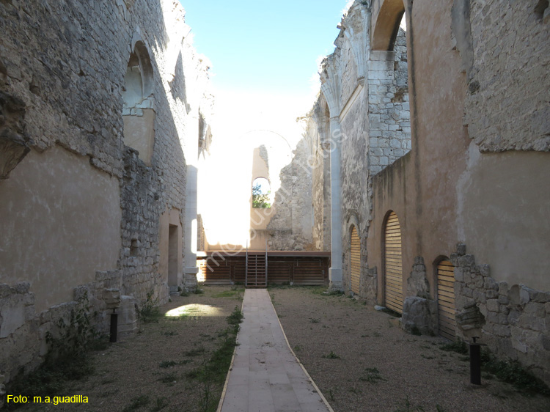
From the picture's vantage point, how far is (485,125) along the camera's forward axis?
5.00 metres

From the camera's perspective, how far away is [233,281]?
15.6m

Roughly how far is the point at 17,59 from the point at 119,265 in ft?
13.6

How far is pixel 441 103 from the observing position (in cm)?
635

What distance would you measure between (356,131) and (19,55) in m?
9.70

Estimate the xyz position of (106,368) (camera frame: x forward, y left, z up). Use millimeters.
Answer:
(4590, 2132, -2058)

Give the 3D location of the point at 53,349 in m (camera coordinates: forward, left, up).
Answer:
(4.39, 2.68, -1.74)

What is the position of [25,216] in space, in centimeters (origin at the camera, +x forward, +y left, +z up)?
(401, 277, -12)

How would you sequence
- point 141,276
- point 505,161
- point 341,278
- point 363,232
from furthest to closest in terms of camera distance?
point 341,278
point 363,232
point 141,276
point 505,161

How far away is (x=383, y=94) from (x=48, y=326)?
9775mm

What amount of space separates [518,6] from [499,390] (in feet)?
14.7

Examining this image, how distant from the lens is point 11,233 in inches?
149

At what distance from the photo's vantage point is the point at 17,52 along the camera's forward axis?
3.79 meters

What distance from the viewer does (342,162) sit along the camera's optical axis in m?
13.8

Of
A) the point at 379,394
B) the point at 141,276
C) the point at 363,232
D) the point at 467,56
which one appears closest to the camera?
the point at 379,394

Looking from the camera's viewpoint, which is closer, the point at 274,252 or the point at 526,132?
the point at 526,132

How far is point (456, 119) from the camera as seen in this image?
5828 mm

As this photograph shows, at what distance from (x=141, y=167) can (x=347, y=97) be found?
304 inches

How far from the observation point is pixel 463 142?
18.4 ft

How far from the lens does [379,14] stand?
10.1 metres

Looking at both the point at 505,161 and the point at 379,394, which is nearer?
the point at 379,394

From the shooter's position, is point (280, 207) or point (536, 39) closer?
point (536, 39)

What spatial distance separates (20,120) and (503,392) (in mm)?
5732
